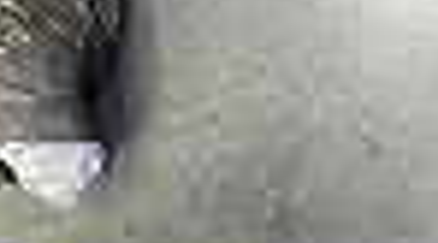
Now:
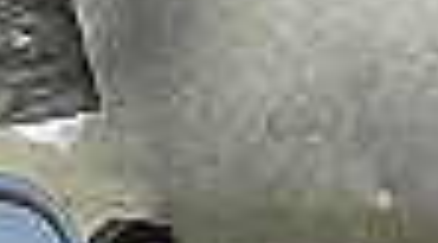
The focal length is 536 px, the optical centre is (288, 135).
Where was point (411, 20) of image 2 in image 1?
[339, 105]
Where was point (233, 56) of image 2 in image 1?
[160, 118]
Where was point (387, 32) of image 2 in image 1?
[314, 115]
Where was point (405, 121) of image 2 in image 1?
[326, 215]
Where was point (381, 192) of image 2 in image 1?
out of view
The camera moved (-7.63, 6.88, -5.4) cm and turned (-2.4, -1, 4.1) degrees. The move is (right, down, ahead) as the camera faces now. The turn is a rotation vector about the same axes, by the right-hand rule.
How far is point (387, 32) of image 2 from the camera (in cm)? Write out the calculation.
In image 1: (314, 115)
Lens distortion: small
Corrected for the turn = (314, 115) rotated by (2.4, 1, -4.1) degrees = (321, 90)
Disparity in x = 321 − 387 = -66 px
Pixels from centre = 321 − 288 = 33 px
Depth = (focal length × move right − pixels from centre × move ahead) ÷ disparity = (536 × (-7.63) − 33 × (-5.4)) ÷ (-66) = (-4089.68 − (-178.2)) ÷ (-66) = -3911.48 ÷ (-66) = 59.3 cm
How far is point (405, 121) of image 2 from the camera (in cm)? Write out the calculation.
In image 1: (326, 215)
Lens distortion: small
Corrected for the turn = (326, 215) rotated by (2.4, 1, -4.1) degrees = (340, 189)
Disparity in y = 189 − 121 = 68 px
Pixels from centre = 189 − 135 = 54 px
Depth = (focal length × move down − pixels from centre × move ahead) ÷ disparity = (536 × 6.88 − 54 × (-5.4)) ÷ 68 = (3687.68 − (-291.6)) ÷ 68 = 3979.28 ÷ 68 = 58.5 cm
